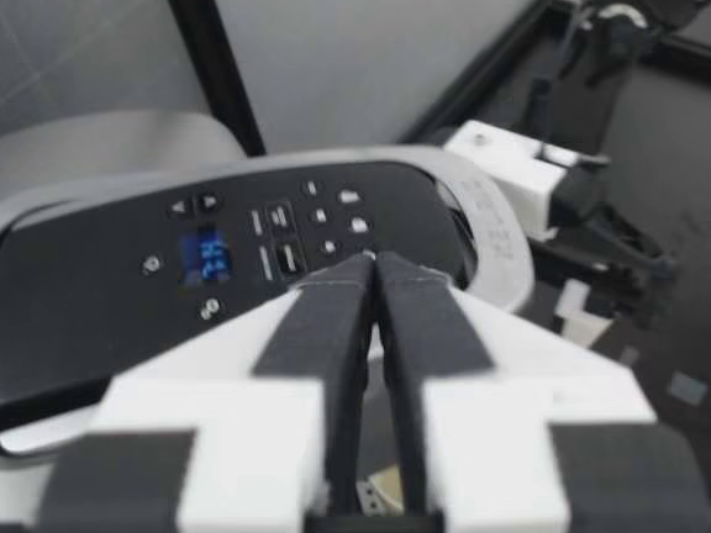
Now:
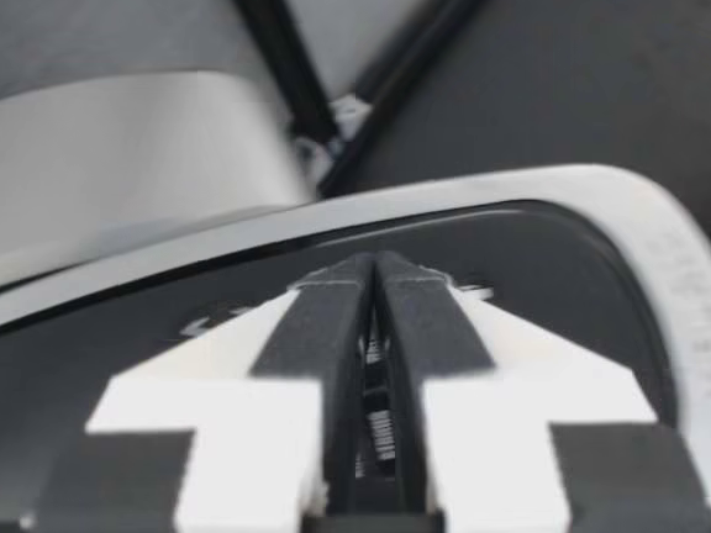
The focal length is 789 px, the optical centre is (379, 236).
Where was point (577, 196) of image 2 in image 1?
[420, 160]
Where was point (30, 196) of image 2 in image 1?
[82, 161]
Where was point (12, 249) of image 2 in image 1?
[68, 184]
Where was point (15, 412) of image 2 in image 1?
[59, 255]
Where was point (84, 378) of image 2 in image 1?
[106, 236]
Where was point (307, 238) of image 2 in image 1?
[254, 172]
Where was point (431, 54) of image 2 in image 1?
hidden
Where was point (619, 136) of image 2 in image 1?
hidden
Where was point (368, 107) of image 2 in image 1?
hidden
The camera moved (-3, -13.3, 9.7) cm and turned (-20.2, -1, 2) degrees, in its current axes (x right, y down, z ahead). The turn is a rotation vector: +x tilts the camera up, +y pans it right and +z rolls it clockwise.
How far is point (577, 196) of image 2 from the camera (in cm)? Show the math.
In image 1: (420, 160)
Lens distortion: small
Without the rotation = (420, 160) rotated by (20.2, 1, -2) degrees = (431, -146)
Shift in y = -146 - 196 = -342 px
Pixels from centre = -146 - 236 = -382 px
Depth = (focal length · move down - pixels from centre · move ahead) / shift = (789 · (-13.3) - (-382) · 9.7) / (-342) = (-10493.7 - (-3705.4)) / (-342) = -6788.3 / (-342) = 19.8 cm
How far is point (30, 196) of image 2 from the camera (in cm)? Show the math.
In image 1: (82, 161)
Lens distortion: small
Without the rotation = (82, 161) rotated by (20.2, 1, -2) degrees = (61, -129)
Shift in y = -129 - 196 = -325 px
Pixels from centre = -129 - 236 = -365 px
Depth = (focal length · move down - pixels from centre · move ahead) / shift = (789 · (-13.3) - (-365) · 9.7) / (-325) = (-10493.7 - (-3540.5)) / (-325) = -6953.2 / (-325) = 21.4 cm
